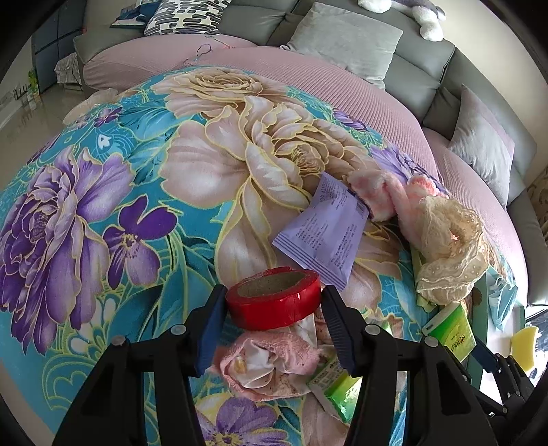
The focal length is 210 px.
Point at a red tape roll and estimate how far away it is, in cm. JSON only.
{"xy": [274, 297], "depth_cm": 9.6}
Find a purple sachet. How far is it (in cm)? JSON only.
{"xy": [324, 230], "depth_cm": 15.2}
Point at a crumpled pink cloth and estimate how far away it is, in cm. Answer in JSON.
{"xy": [274, 364], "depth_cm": 9.6}
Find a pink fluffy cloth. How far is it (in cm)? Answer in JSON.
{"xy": [384, 196], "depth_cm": 18.1}
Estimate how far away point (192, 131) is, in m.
0.192
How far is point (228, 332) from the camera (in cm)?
12.4
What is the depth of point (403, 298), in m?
0.164
